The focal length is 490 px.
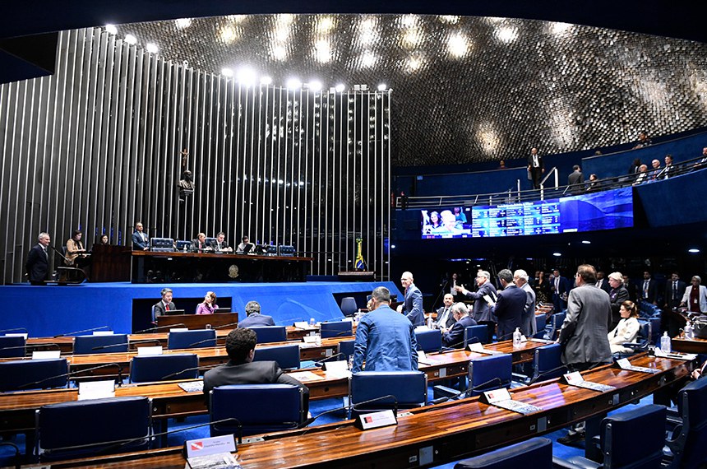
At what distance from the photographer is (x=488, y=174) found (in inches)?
785

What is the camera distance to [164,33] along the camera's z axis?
655 inches

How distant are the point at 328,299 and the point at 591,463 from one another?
9.64 meters

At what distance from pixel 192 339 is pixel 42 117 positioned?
919cm

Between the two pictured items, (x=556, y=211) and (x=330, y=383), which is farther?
(x=556, y=211)

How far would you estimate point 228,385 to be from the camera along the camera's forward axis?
2.95 m

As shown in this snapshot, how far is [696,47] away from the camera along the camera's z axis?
47.5 feet

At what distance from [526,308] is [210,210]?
1225 cm

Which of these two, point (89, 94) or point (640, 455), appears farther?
point (89, 94)

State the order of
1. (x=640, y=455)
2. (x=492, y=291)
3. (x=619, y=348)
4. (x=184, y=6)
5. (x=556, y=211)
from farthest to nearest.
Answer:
(x=556, y=211) → (x=492, y=291) → (x=619, y=348) → (x=184, y=6) → (x=640, y=455)

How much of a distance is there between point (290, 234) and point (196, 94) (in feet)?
18.5

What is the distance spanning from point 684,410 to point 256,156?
16234mm

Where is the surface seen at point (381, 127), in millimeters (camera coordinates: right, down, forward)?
(1089, -4088, 19000)

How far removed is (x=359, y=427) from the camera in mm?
2576

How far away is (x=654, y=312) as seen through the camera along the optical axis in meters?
9.02

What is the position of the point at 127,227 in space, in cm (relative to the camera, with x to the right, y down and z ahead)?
(-632, -20, 1387)

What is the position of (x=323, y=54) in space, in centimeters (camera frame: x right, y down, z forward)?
(-122, -728, 2006)

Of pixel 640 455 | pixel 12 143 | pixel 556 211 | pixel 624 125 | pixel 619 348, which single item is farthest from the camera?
pixel 624 125

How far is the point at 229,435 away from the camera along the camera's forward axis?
2268mm

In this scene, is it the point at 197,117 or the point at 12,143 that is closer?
the point at 12,143

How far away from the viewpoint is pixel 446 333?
6.56 metres

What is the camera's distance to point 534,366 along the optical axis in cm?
442

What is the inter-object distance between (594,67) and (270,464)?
1832 centimetres
